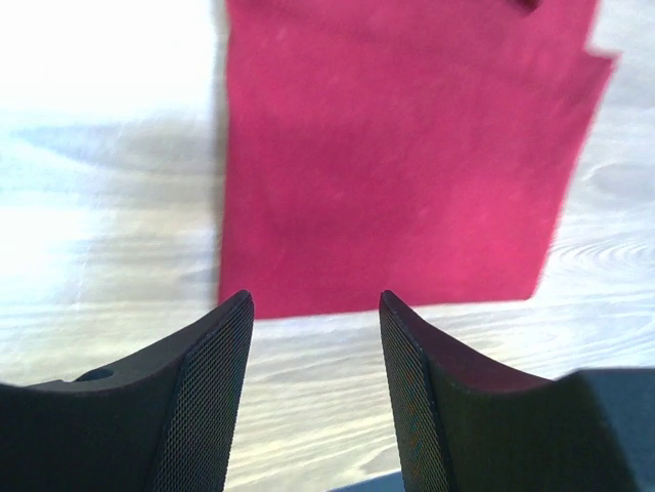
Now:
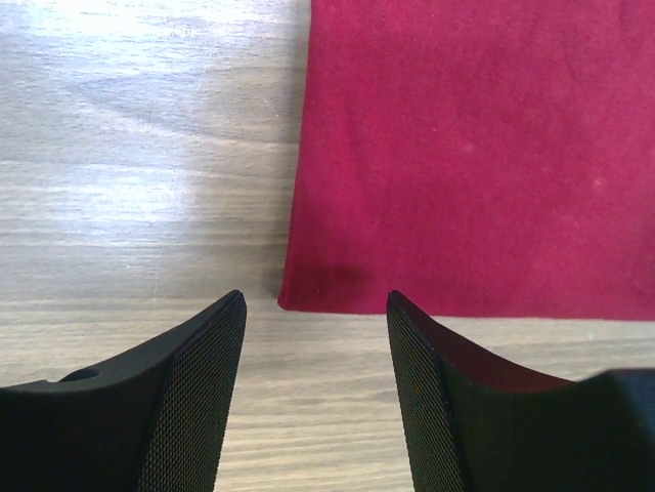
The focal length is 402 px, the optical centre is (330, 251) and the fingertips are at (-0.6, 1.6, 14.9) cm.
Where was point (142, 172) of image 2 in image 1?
[69, 199]
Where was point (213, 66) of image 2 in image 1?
[132, 119]
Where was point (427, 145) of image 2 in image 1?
[311, 195]
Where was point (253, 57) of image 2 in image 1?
[165, 115]
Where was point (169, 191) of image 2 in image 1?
[92, 213]
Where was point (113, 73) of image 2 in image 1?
[48, 123]
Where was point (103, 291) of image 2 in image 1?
[30, 299]
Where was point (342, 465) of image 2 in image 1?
[246, 446]
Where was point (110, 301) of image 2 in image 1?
[35, 308]
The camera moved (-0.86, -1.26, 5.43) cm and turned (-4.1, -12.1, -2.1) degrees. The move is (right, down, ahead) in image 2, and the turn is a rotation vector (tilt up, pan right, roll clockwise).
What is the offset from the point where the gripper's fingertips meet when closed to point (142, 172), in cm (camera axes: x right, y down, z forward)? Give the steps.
Same point in image 1: (69, 199)
Lens distortion: small
Corrected for the turn = (69, 199) rotated by (4.1, 12.1, 2.1) degrees = (177, 169)
Shift in x = 177 - 142 = 35 px
Pixels from centre = 177 - 330 = -153 px
Depth = (focal length * move right - pixels from centre * move ahead) / shift = (402 * (-0.86) - (-153) * 5.43) / 35 = (-345.72 - (-830.79)) / 35 = 485.07 / 35 = 13.9 cm
Right of the camera = (x - centre x) * depth / focal length = (142 - 330) * 13.9 / 402 = -6.5 cm
Down from the camera = (y - centre y) * depth / focal length = (172 - 251) * 13.9 / 402 = -2.7 cm
From the fingertips = (right, down, depth) - fingertips = (-6.5, -2.7, 13.9) - (-0.6, 1.6, 14.9) = (-5.9, -4.3, -1.0) cm
Would closing now pinch that exact spot? no
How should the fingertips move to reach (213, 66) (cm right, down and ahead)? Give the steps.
Same point in image 1: (132, 119)
Lens distortion: small
Corrected for the turn = (132, 119) rotated by (4.1, 12.1, 2.1) degrees = (230, 92)
Shift in y = 92 - 66 = 26 px
Pixels from centre = 92 - 251 = -159 px
Depth = (focal length * move down - pixels from centre * move ahead) / shift = (402 * (-1.26) - (-159) * 5.43) / 26 = (-506.52 - (-863.37)) / 26 = 356.85 / 26 = 13.7 cm
Right of the camera = (x - centre x) * depth / focal length = (213 - 330) * 13.7 / 402 = -4.0 cm
Down from the camera = (y - centre y) * depth / focal length = (66 - 251) * 13.7 / 402 = -6.3 cm
From the fingertips = (right, down, depth) - fingertips = (-4.0, -6.3, 13.7) - (-0.6, 1.6, 14.9) = (-3.4, -7.9, -1.2) cm
Would closing now pinch that exact spot? no
